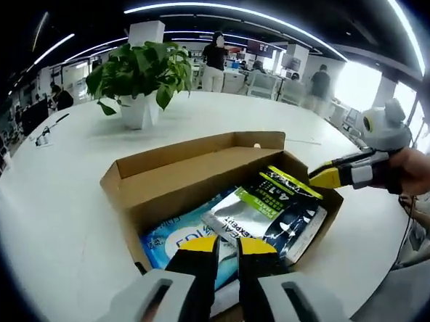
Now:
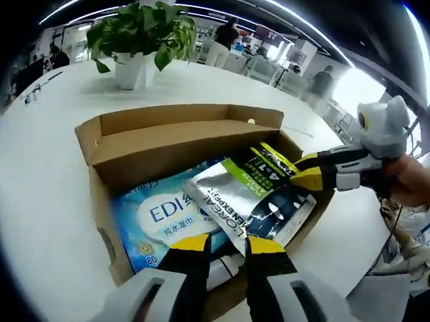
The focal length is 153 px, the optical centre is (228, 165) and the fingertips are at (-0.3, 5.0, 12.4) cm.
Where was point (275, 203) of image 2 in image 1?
[286, 222]
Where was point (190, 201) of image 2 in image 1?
[210, 231]
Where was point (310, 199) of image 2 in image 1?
[320, 210]
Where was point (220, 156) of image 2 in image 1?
[232, 186]
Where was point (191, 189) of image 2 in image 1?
[210, 220]
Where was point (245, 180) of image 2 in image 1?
[257, 206]
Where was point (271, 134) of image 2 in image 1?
[276, 156]
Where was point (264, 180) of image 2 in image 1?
[275, 202]
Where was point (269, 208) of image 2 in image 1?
[280, 227]
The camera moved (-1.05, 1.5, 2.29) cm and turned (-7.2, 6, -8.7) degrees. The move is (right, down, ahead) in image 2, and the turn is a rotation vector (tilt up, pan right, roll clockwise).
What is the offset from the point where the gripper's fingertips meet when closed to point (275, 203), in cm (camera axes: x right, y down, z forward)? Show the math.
Match in image 1: (286, 222)
Lens distortion: too large to triangulate
Depth by eye ≈ 17.6 cm
Right of the camera ≈ 5.7 cm
Down from the camera ≈ 4.6 cm
From the fingertips = (right, down, depth) − fingertips = (5.7, 4.6, 17.6) − (-0.3, 5.0, 12.4) = (6.0, -0.4, 5.2) cm
Between the fingers? no
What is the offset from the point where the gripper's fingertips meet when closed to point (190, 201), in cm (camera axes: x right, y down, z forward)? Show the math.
Match in image 1: (210, 231)
Lens distortion: small
With the camera's turn undone = (210, 231) rotated by (7.2, -6, 8.7) degrees = (186, 206)
Disparity in y = 206 − 201 = 5 px, too small to triangulate
Depth by eye ≈ 16.7 cm
Right of the camera ≈ -4.3 cm
Down from the camera ≈ 4.2 cm
From the fingertips = (right, down, depth) − fingertips = (-4.3, 4.2, 16.7) − (-0.3, 5.0, 12.4) = (-4.0, -0.8, 4.3) cm
Between the fingers? no
